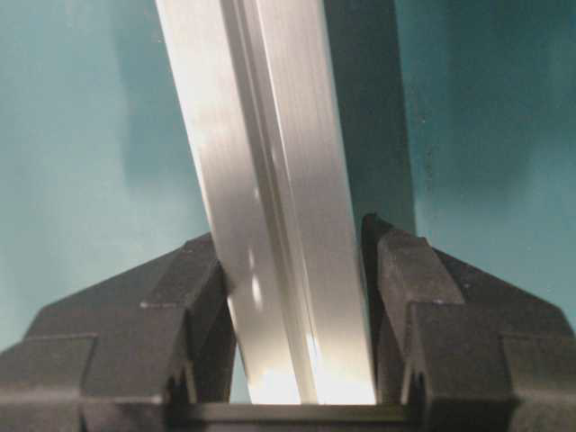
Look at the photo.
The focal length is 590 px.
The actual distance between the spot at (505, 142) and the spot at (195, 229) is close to 0.10 m.
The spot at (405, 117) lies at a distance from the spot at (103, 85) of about 0.09 m.
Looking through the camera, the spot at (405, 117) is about 0.17 m away.
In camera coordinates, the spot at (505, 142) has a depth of 0.17 m.
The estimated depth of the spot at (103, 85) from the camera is 0.16 m.
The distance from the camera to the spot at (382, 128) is 0.18 m.
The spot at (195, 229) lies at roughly 0.18 m from the camera.
